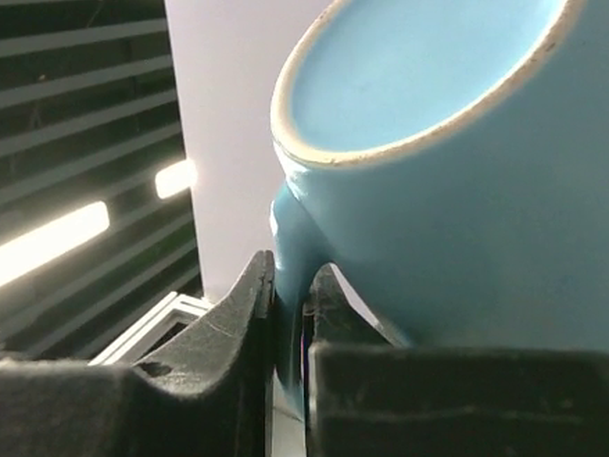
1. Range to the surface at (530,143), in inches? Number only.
3.4
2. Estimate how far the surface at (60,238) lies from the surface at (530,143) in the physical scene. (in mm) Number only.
2238
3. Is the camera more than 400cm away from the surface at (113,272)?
No
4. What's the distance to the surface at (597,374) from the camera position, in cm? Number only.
3.4
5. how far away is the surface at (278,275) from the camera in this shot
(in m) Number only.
0.121
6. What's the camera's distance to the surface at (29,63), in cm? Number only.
208.4
